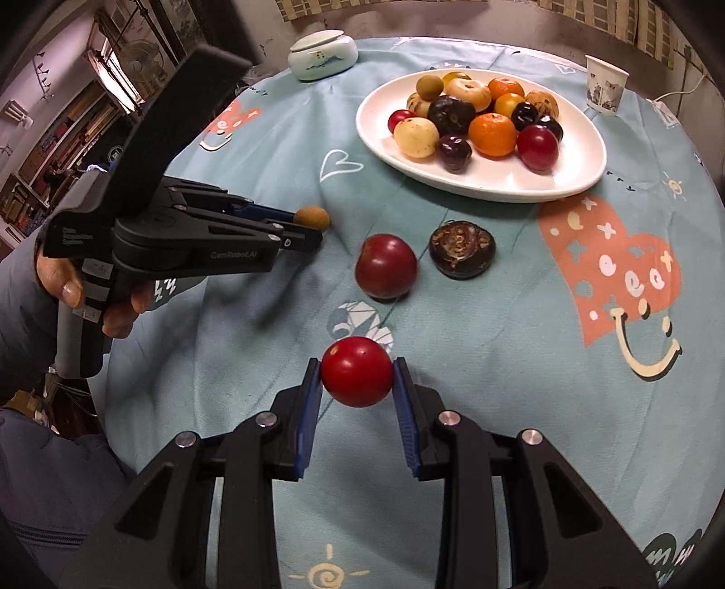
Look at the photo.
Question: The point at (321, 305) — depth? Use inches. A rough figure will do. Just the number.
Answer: 8

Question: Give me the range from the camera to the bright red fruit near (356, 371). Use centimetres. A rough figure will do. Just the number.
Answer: 11

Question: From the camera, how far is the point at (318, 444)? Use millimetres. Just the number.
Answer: 150

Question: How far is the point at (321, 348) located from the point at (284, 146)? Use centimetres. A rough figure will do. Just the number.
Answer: 26

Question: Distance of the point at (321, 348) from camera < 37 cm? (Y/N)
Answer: Y.

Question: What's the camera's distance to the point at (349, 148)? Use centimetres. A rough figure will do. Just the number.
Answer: 26

